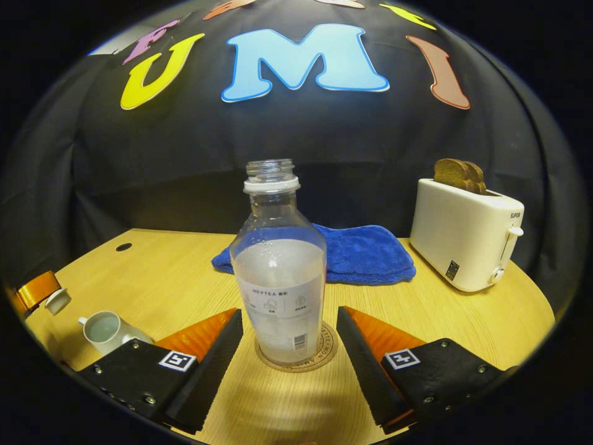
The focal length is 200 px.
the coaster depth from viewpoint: 14 cm
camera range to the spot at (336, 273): 27 cm
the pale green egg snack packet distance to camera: pale green egg snack packet not found
